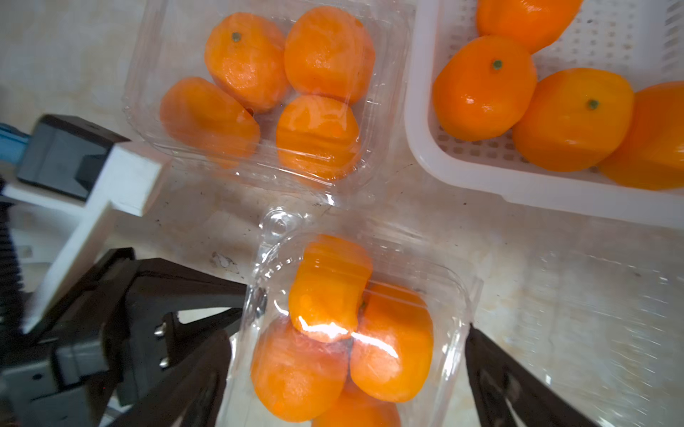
| the container at (179,22) lateral side relative to the gripper | Left. |
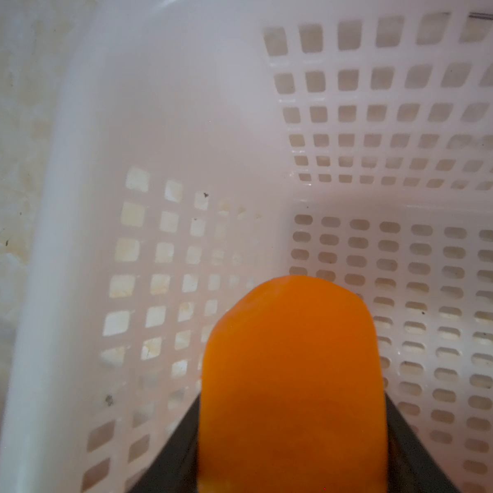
| the white basket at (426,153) lateral side relative to the gripper | Right. |
